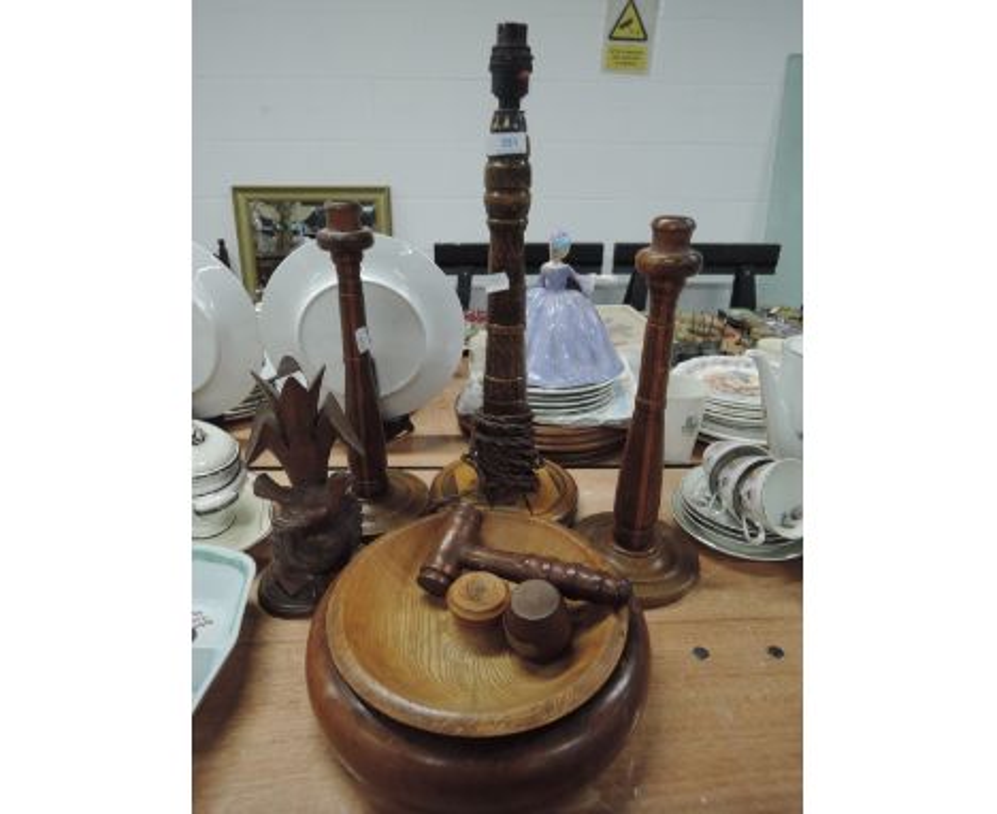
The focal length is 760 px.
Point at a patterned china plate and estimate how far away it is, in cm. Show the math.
Position in the image: (731, 544)
Endpoints: (672, 512), (795, 559)
Size in pixels = √((795 - 672)² + (559 - 512)²) = 132 px
True size ≈ 13.8 cm
Depth = focal length · true size / size in pixels = 760 · 13.8 / 132 = 79.5 cm
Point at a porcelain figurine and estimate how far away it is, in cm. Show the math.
Position in the image: (565, 327)
Endpoints: (552, 235), (576, 386)
Size in pixels = √((576 - 552)² + (386 - 235)²) = 153 px
True size ≈ 21.2 cm
Depth = focal length · true size / size in pixels = 760 · 21.2 / 153 = 105.3 cm
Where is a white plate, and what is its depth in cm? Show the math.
Position in the image: (390, 320)
Endpoints: (265, 292), (463, 346)
Size in pixels = √((463 - 265)² + (346 - 292)²) = 205 px
True size ≈ 23.8 cm
Depth = focal length · true size / size in pixels = 760 · 23.8 / 205 = 88.2 cm
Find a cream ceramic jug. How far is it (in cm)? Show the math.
Position in the image: (782, 397)
Endpoints: (782, 344), (787, 457)
Size in pixels = √((787 - 782)² + (457 - 344)²) = 113 px
True size ≈ 11.5 cm
Depth = focal length · true size / size in pixels = 760 · 11.5 / 113 = 77.3 cm
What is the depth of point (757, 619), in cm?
71.8
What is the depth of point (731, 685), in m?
0.649
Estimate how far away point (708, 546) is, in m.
0.806
